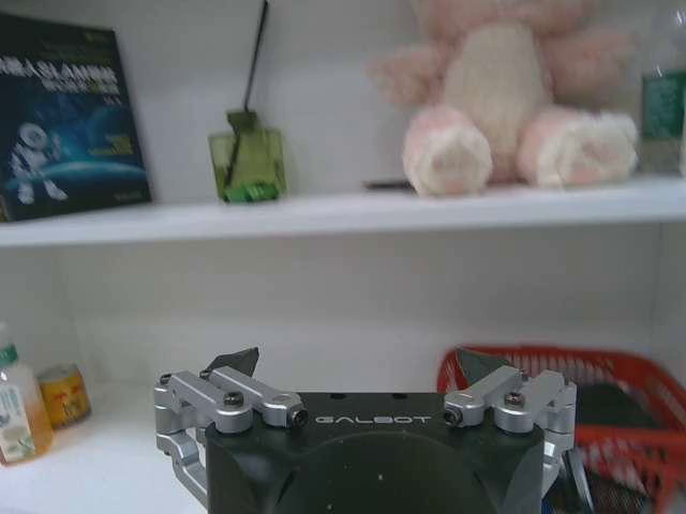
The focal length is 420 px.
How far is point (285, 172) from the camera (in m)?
0.607
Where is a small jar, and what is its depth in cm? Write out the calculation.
Pixel: (63, 395)
Endpoints: (56, 366), (73, 423)
Apparent span = sqrt((73 - 56)^2 + (423 - 366)^2) = 59 px
Physical span: about 9.8 cm
Depth = focal length * physical span / apparent span = 420 * 9.8 / 59 = 69.8 cm
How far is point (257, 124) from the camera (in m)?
0.587
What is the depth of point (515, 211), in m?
0.308
